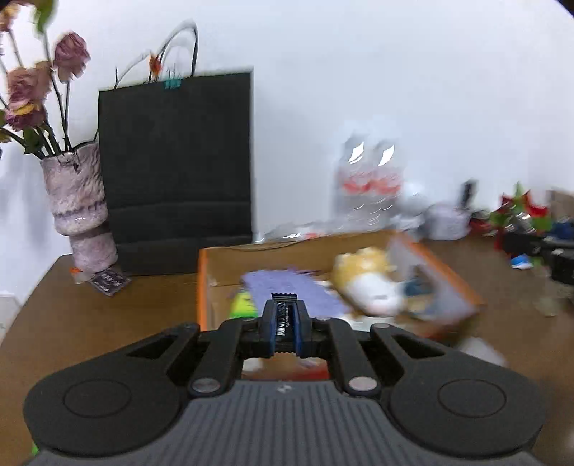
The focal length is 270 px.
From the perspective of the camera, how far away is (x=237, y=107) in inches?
13.39

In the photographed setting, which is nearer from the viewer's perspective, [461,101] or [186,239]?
[186,239]

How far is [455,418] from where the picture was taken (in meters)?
0.040

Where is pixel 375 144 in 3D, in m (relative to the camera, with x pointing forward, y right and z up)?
(0.509, 0.184, 0.201)

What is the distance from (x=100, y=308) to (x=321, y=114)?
51.8 centimetres

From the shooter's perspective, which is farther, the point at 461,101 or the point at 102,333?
the point at 461,101

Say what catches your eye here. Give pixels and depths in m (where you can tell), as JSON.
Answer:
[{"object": "small black candy packet", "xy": [284, 323]}, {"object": "black paper bag", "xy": [176, 169], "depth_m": 0.365}, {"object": "green toy", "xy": [242, 305], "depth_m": 0.344}, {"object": "purple cloth", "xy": [287, 283], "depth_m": 0.372}]

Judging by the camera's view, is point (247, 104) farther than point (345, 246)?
No

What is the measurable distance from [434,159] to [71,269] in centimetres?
85.0

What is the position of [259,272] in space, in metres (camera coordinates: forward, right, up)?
(0.393, -0.040, -0.045)

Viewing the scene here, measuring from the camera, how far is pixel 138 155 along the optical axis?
34.3 cm

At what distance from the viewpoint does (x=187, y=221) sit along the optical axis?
1.326 ft

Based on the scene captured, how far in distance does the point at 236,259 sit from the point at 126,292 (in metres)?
0.200

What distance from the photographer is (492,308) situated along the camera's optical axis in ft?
1.157

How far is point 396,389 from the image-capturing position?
5.4 centimetres

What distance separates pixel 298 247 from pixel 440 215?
0.373 m

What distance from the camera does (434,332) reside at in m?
0.243

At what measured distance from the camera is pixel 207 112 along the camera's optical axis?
13.32 inches
